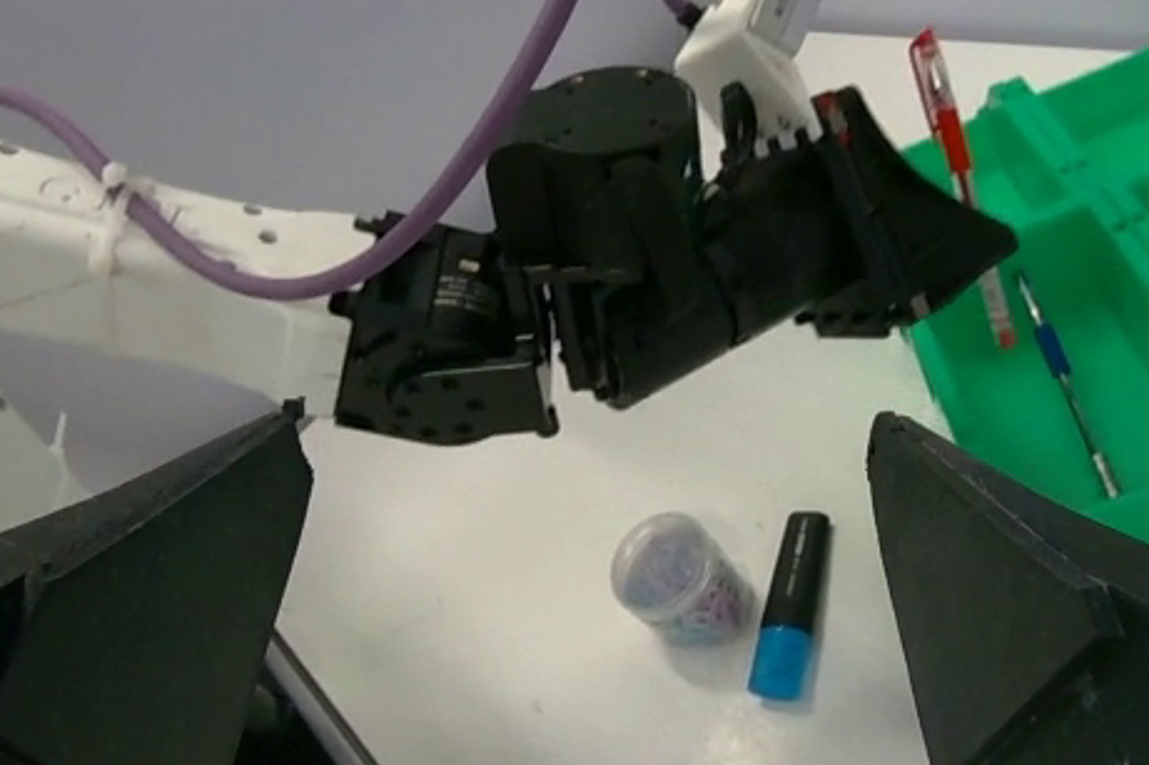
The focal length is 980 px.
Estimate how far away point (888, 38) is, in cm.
86.2
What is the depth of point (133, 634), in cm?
9.8
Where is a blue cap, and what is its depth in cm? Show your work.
Pixel: (781, 666)
Opposite edges: (774, 698), (788, 627)
Span in the image = sqrt((788 - 774)^2 + (698 - 627)^2) = 72 px
Real span ≈ 3.4 cm
Distance = focal length * real span / span in the image = 980 * 3.4 / 72 = 46.3 cm
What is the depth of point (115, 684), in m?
0.094
